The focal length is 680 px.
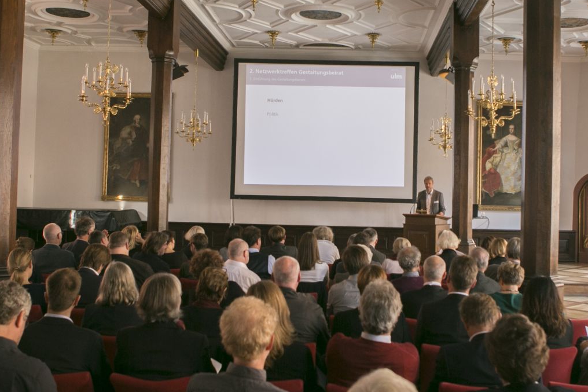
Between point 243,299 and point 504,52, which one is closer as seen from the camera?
point 243,299

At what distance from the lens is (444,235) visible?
766 centimetres

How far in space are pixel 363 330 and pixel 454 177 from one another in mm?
7879

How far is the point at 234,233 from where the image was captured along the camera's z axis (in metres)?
8.17

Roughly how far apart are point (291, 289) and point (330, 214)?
10.9 meters

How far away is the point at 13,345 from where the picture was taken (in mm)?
2906

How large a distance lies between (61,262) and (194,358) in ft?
12.1

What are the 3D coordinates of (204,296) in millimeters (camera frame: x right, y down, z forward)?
(-547, 614, 4243)

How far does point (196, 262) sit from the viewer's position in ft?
18.4

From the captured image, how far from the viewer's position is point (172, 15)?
10796 millimetres

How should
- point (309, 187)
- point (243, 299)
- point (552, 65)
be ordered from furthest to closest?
point (309, 187) → point (552, 65) → point (243, 299)

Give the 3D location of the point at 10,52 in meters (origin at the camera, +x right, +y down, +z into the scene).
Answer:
(-2.27, -1.15, 5.56)

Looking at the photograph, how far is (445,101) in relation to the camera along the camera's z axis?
15608 millimetres

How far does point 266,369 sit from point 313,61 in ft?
38.2

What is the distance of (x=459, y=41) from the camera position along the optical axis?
10.9m

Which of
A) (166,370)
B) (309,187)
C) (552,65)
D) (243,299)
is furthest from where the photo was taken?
(309,187)

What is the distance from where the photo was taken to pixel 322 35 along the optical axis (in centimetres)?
1406

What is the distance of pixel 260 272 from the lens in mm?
7268

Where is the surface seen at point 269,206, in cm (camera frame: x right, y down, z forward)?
(-55, 24, 1585)

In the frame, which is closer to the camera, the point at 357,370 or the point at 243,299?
the point at 243,299

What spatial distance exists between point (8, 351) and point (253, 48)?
13.5m

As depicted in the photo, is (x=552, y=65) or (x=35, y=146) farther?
(x=35, y=146)

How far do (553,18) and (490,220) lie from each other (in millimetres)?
10244
